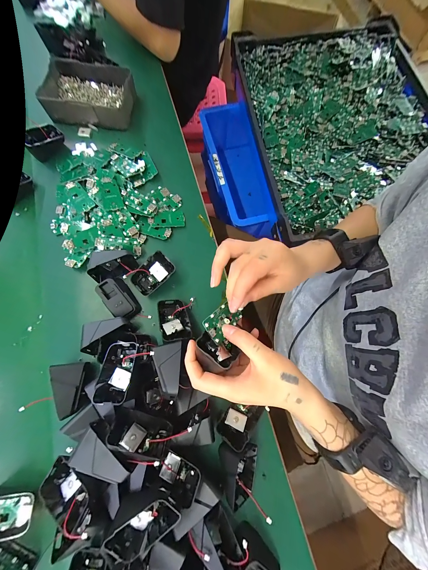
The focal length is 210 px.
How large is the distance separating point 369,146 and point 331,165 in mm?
131

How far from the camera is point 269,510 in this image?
11.13 inches

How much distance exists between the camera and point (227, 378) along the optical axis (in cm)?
22.0

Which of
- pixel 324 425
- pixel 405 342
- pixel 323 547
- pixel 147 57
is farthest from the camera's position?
pixel 323 547

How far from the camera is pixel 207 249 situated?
376mm

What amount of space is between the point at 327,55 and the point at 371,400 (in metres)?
0.81

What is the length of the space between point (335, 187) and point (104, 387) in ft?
1.87

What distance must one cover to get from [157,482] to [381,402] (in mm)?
269

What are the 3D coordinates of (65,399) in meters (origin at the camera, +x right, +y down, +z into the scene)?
(-0.191, 0.147, 0.267)

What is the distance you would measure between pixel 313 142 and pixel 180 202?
1.338ft

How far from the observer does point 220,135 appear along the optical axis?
0.69m

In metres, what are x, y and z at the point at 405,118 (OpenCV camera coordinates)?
(0.472, -0.411, 0.522)

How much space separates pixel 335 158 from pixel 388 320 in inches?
18.85

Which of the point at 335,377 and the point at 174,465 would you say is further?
the point at 335,377

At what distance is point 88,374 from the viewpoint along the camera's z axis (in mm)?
286

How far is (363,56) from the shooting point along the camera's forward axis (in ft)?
1.87

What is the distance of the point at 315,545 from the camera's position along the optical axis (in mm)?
794

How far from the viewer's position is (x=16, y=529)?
0.820 feet

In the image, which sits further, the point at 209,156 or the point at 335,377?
the point at 209,156

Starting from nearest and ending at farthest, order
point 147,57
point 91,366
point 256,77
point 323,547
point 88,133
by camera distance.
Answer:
point 91,366
point 88,133
point 147,57
point 256,77
point 323,547

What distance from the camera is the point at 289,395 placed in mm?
217

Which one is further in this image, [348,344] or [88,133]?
[88,133]

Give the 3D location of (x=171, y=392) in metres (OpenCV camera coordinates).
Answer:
(-0.050, 0.126, 0.244)
